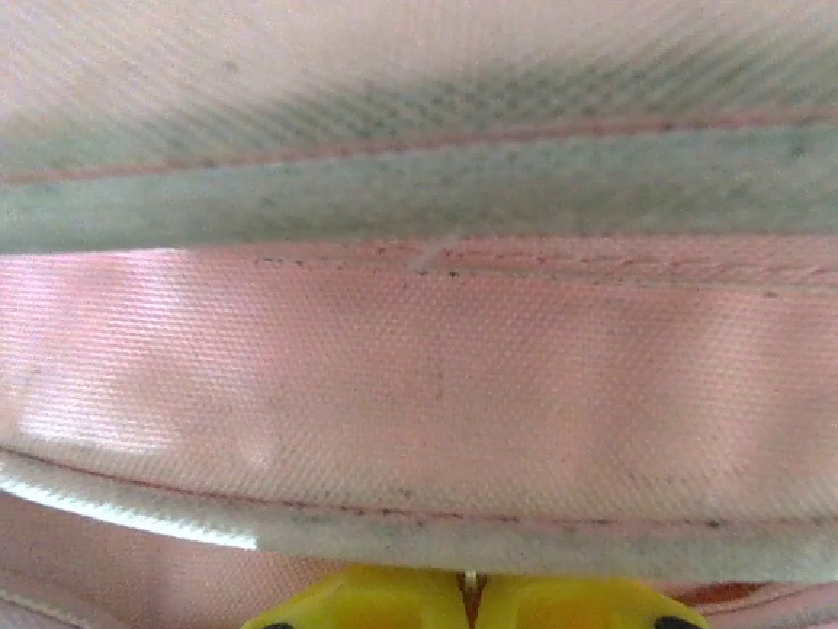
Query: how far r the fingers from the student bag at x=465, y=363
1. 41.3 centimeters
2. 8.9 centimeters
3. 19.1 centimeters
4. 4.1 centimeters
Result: 4. 4.1 centimeters
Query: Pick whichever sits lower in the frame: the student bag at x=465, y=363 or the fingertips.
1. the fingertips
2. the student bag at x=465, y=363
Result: 1. the fingertips
